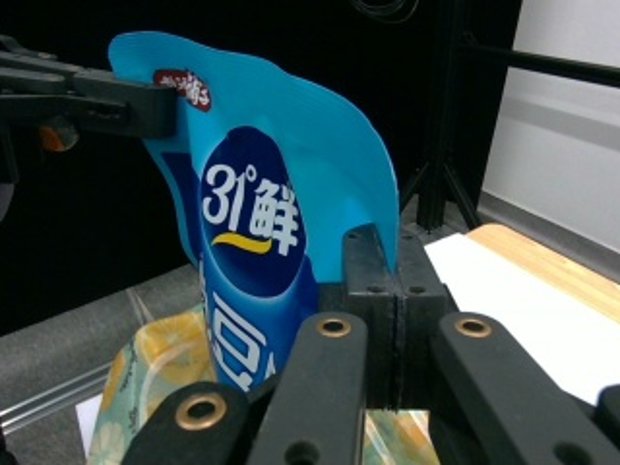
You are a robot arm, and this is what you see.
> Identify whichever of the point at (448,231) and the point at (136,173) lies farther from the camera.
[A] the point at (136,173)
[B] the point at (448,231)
[B] the point at (448,231)
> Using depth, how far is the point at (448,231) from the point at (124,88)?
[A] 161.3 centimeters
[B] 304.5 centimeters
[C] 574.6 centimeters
[A] 161.3 centimeters
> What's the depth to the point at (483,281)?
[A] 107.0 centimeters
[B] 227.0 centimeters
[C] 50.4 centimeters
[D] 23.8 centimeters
[C] 50.4 centimeters
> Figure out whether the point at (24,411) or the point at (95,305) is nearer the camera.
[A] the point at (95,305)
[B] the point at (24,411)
[B] the point at (24,411)
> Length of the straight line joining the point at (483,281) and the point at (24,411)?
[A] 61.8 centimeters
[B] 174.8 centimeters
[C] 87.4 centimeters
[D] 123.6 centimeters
[D] 123.6 centimeters
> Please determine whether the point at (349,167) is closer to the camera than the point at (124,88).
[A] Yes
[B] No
[A] Yes
